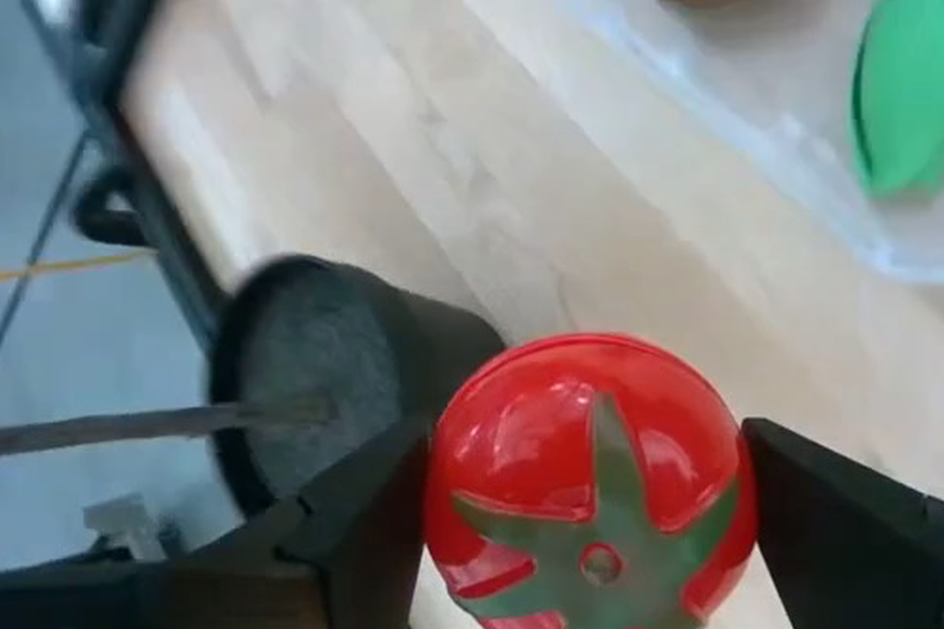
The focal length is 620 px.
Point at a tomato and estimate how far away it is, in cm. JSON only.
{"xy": [590, 508], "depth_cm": 8.2}
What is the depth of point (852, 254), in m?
0.220
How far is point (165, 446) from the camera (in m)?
2.108
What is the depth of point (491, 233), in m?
0.303
